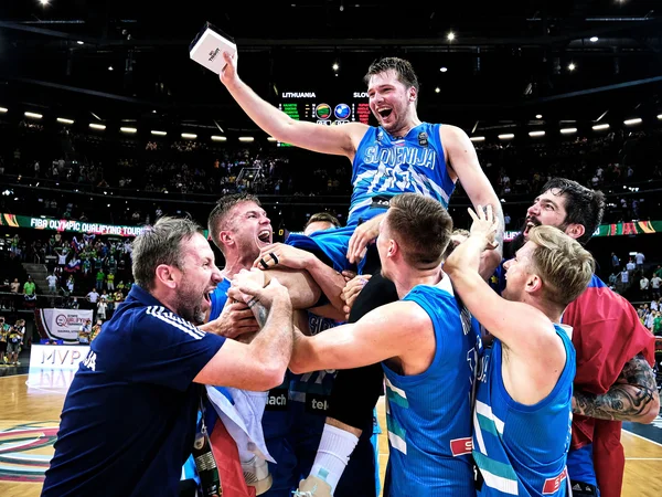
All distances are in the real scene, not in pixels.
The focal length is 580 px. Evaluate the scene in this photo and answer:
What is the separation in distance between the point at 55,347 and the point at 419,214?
820 inches

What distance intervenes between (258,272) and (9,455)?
285 inches

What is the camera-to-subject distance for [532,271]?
261 centimetres

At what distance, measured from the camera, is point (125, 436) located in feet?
8.68

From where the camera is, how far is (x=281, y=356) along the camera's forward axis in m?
2.44

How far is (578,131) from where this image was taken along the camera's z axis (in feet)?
117

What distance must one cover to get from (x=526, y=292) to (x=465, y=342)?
0.38 m

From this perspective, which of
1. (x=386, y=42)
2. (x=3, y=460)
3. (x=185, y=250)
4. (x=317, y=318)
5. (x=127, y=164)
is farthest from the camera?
(x=127, y=164)

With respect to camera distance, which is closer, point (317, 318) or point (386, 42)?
point (317, 318)

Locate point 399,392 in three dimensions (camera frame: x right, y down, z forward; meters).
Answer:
(0.31, 0.66, 2.61)

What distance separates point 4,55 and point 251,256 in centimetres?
3388

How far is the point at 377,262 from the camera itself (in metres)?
3.46

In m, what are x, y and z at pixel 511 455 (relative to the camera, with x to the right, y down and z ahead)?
(0.78, 0.90, 2.48)

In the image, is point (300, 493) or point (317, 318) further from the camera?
point (317, 318)

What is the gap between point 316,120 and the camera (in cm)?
2246

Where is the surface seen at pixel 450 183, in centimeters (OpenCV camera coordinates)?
(80, -43, 380)

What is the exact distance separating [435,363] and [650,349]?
1.60m

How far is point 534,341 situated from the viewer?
2.33 meters

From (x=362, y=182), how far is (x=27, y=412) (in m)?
10.4

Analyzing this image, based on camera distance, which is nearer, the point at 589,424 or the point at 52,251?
the point at 589,424

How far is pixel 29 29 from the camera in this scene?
25555 millimetres

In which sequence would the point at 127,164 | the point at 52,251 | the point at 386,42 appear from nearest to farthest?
the point at 386,42, the point at 52,251, the point at 127,164

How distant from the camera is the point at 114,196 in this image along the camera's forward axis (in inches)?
1365
